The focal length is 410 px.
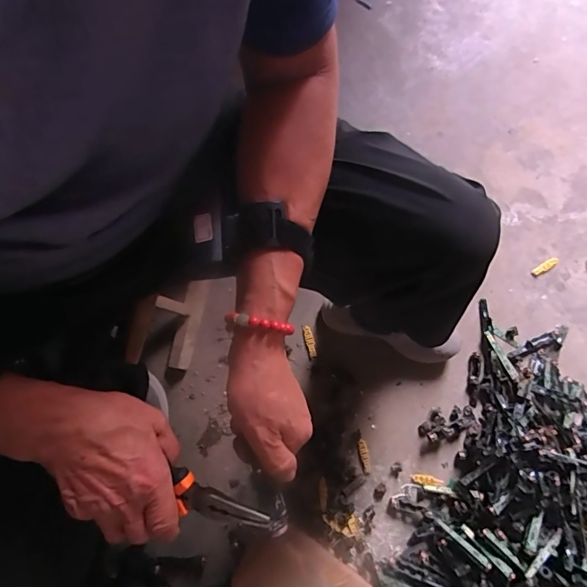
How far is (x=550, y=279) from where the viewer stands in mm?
814

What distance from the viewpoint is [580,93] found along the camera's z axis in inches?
34.45

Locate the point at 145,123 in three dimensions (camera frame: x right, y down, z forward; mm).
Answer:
(-101, -116, 283)

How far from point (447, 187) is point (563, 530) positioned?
0.67m

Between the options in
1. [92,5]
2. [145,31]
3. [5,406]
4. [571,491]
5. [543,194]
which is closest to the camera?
[92,5]

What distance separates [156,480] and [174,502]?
30 mm

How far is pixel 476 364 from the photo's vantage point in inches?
30.65

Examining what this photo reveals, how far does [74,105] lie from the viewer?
25.1 centimetres

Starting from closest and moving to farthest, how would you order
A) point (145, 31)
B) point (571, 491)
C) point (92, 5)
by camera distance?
point (92, 5) → point (145, 31) → point (571, 491)

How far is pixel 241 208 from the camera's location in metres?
0.33

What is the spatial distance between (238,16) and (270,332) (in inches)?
8.04

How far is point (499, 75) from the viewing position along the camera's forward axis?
2.944 feet

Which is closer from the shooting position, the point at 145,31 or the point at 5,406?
the point at 145,31

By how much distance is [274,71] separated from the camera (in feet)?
1.05

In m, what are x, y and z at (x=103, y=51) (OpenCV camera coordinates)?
(-0.109, -0.139, 0.237)

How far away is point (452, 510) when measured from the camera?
0.73 meters

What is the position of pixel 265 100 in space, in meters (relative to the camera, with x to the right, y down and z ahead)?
(-0.022, -0.152, 0.326)

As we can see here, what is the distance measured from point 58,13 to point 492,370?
2.606ft

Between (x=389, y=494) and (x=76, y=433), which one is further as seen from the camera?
(x=389, y=494)

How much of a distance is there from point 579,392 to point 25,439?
836 millimetres

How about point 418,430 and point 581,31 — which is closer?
point 418,430

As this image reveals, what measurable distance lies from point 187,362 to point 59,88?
56.4cm

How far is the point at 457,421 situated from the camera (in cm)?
75.9
